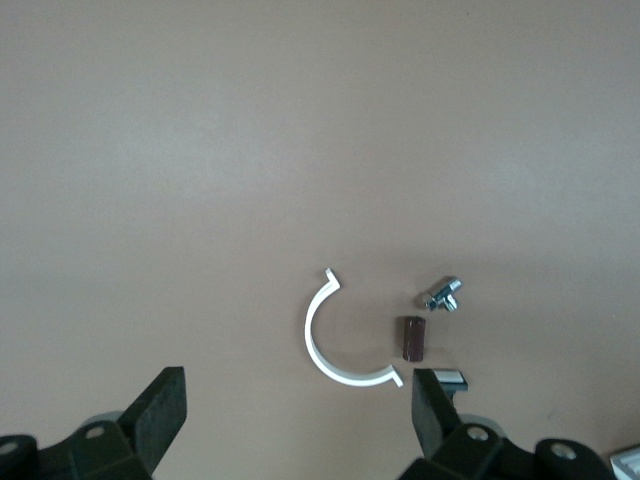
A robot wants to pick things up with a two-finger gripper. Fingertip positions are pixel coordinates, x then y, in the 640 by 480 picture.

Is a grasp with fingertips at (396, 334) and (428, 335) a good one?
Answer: Yes

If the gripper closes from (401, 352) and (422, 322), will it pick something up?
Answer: No

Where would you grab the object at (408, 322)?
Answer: [[396, 335], [428, 337]]

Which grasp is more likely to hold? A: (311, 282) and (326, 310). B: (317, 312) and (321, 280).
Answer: A

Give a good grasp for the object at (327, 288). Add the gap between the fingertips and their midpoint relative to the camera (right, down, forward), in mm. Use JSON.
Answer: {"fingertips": [[308, 359], [325, 348]], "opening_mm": 31, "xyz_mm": [-9, 162, 574]}

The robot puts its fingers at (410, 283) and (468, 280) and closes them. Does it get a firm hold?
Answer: No

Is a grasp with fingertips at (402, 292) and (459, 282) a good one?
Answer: No

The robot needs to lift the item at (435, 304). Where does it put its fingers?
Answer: [[433, 280], [455, 313]]

